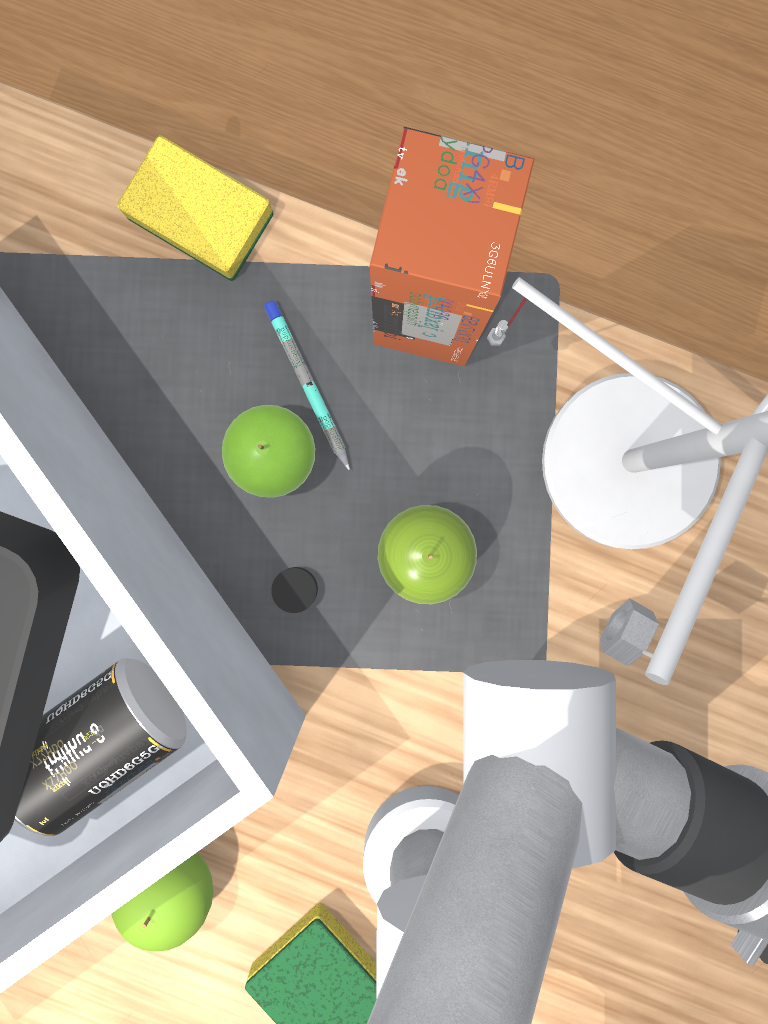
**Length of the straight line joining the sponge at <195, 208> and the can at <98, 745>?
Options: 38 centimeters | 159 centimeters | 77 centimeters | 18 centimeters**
38 centimeters

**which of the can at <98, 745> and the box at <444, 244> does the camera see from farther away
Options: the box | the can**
the can

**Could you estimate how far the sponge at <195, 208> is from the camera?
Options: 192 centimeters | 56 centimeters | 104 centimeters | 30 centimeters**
56 centimeters

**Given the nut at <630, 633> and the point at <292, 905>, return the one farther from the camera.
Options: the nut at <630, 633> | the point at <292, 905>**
the point at <292, 905>

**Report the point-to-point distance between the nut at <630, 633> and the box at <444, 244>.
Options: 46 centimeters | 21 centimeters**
21 centimeters

